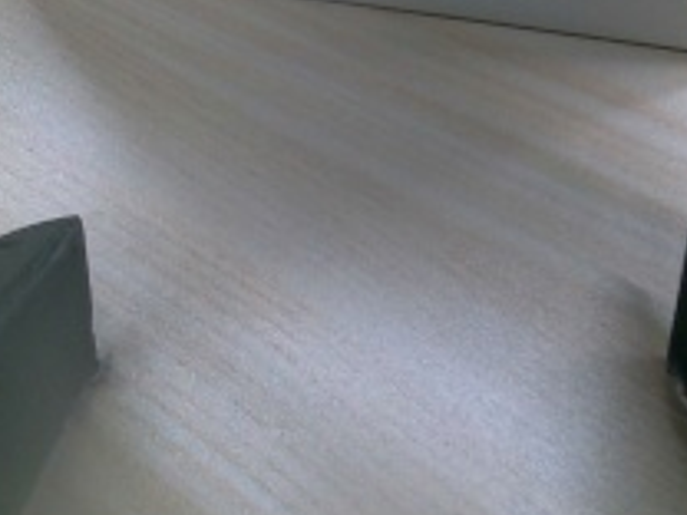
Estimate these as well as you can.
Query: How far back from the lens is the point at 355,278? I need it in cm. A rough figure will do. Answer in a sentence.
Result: I'd estimate 11 centimeters.
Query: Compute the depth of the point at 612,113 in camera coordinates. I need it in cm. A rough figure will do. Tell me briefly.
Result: 12 centimeters.
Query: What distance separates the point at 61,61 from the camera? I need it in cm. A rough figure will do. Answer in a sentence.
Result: The camera is 13 centimeters from the point at 61,61.
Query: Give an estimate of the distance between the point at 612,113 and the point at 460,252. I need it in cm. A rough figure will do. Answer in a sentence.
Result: My estimate is 4 centimeters.
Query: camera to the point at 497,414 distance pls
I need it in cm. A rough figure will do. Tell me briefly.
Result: About 10 centimeters.
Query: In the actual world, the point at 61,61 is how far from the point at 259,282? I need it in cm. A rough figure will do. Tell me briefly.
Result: roughly 6 centimeters
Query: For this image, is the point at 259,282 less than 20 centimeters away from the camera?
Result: Yes
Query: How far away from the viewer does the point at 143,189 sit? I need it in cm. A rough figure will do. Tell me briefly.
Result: Close to 11 centimeters.
